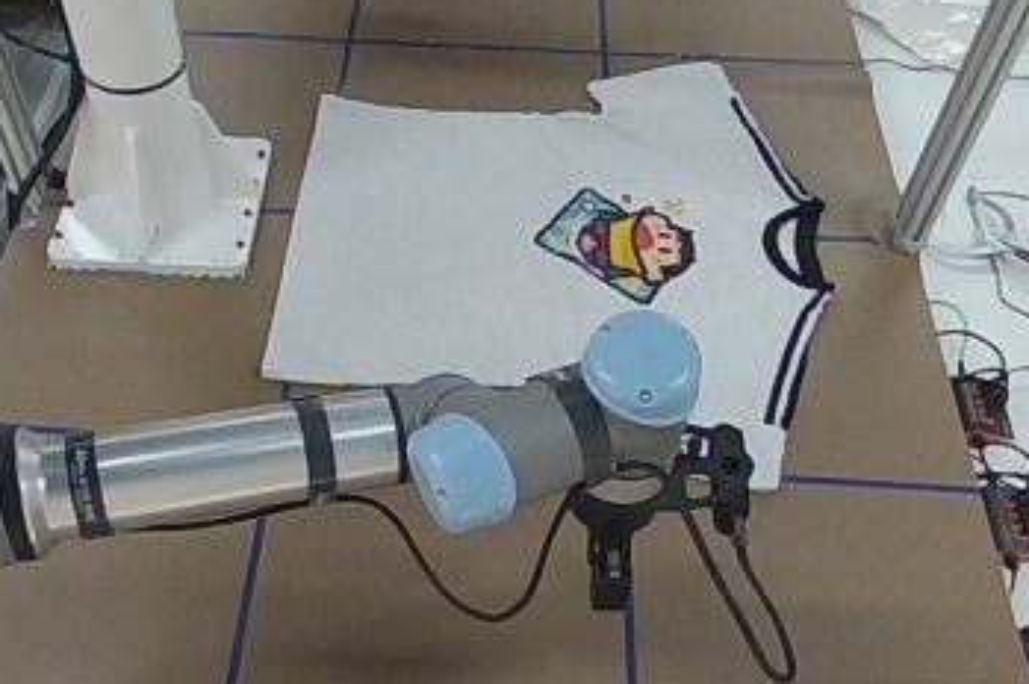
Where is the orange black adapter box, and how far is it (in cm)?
(980, 399), 138.3 cm
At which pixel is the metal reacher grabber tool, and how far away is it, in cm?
(992, 225), 162.0 cm
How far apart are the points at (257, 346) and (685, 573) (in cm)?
57.9
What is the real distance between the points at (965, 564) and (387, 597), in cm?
61.9
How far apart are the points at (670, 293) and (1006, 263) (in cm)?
56.2
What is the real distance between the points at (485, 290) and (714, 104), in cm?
52.5
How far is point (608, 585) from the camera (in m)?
0.86
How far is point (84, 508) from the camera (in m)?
0.76
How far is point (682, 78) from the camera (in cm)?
165.1
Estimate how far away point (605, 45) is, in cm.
171.3
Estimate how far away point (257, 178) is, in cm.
149.6
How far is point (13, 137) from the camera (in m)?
1.38
